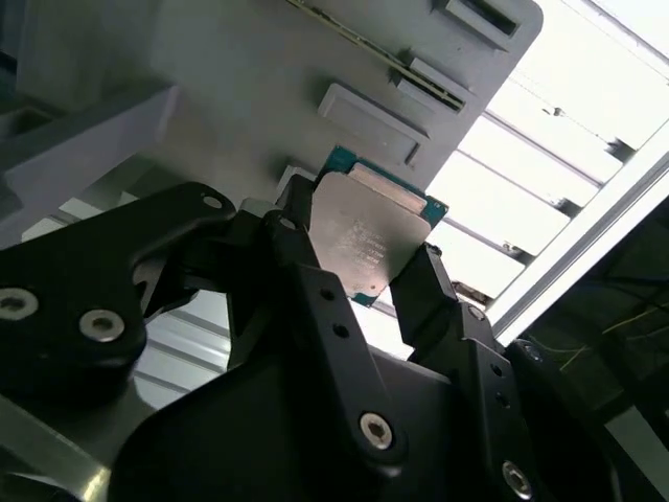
**Question:** what is distance of the point at <291, 224> to the camera
[cm]
**Answer:** About 11.0 cm

**Question:** Please report how much more distance separates the camera from the point at <413, 19> than from the cpu at pixel <369, 235>. [cm]
**Answer:** About 4.7 cm

**Question:** Tell me how far into the scene the point at <469, 351> sits, measured from the camera. [cm]
**Answer:** About 9.6 cm

**Question:** what is the distance from camera to the point at <298, 199> minus the distance to the point at <187, 407>
[cm]
**Answer:** About 6.6 cm

**Question:** How far is the point at <475, 280> located from the cpu at pixel <369, 235>? [cm]
**Answer:** About 15.7 cm

**Question:** What distance separates the point at <475, 280> from the camera? [cm]
**Answer:** About 27.5 cm

